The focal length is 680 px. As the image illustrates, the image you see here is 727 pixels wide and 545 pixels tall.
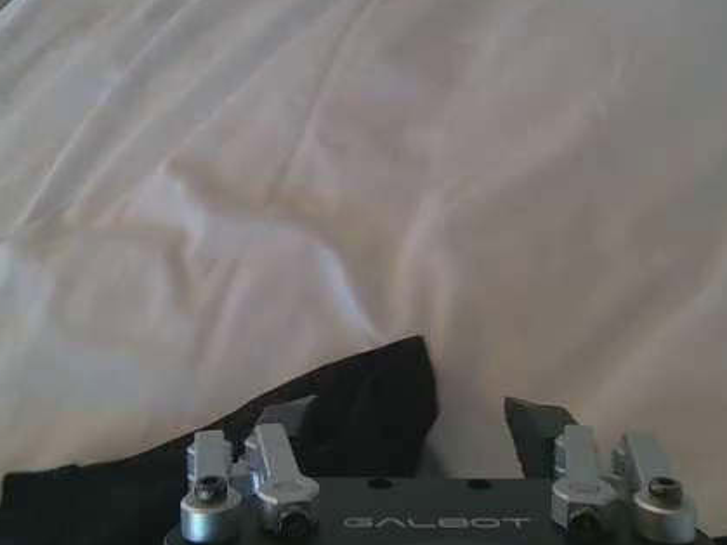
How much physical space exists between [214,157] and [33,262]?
120 millimetres

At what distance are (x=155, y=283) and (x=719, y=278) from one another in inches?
10.41

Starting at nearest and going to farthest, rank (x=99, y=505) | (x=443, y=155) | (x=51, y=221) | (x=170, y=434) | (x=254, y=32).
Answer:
(x=99, y=505) < (x=170, y=434) < (x=443, y=155) < (x=51, y=221) < (x=254, y=32)

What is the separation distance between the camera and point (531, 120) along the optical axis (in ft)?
1.213

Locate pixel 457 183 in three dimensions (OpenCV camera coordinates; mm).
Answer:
(49, -46, 352)

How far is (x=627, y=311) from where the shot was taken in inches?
11.07

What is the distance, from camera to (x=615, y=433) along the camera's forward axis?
0.810 ft

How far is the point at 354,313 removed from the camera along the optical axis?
11.92 inches

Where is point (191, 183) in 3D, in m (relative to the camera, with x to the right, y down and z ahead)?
(-0.101, -0.053, 0.404)

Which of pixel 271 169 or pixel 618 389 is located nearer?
pixel 618 389

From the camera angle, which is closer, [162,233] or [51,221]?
[162,233]

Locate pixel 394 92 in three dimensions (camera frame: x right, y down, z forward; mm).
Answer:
(20, -111, 419)

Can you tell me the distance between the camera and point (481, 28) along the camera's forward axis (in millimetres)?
447

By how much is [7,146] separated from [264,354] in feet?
1.125

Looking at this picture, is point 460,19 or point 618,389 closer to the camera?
point 618,389

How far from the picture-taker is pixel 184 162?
42.4 cm

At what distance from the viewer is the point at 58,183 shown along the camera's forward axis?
45.9 cm

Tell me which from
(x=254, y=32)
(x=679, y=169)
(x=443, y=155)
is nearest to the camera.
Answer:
(x=679, y=169)

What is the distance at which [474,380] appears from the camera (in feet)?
0.885

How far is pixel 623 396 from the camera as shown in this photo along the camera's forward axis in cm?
25.6

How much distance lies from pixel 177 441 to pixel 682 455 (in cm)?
19.5

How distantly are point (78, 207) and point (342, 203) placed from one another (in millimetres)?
182

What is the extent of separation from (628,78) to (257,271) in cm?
22.9
